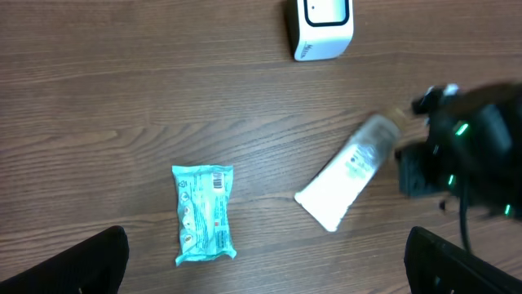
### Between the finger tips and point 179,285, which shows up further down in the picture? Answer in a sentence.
Point 179,285 is further down in the picture.

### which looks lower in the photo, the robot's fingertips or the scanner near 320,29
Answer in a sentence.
The robot's fingertips are lower in the photo.

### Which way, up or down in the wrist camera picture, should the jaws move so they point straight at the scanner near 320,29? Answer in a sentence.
Go up to aim at the scanner near 320,29.

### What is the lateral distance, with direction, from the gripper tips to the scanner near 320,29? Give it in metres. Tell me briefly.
About 0.086 m right, I think.

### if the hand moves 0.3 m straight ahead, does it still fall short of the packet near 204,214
no

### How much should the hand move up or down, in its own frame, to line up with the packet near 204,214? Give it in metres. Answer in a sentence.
Move the gripper 0.163 m down.

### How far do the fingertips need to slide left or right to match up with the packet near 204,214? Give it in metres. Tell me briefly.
Roughly 0.078 m left.

